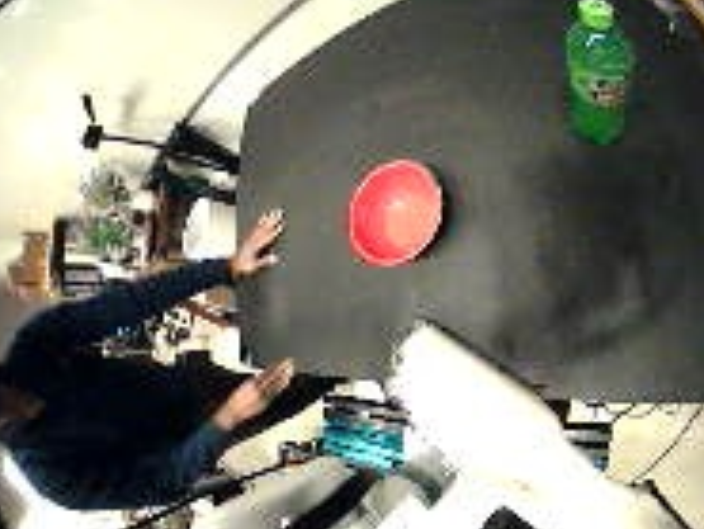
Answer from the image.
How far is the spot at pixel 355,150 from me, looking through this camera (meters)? 0.606 meters
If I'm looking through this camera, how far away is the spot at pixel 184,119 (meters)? 1.018 meters
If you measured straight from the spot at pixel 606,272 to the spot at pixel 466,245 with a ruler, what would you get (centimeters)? 20.3 centimeters
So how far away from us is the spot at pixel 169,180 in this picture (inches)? 50.3 inches
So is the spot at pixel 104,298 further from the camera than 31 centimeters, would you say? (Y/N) Y
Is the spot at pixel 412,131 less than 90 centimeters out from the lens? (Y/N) Y
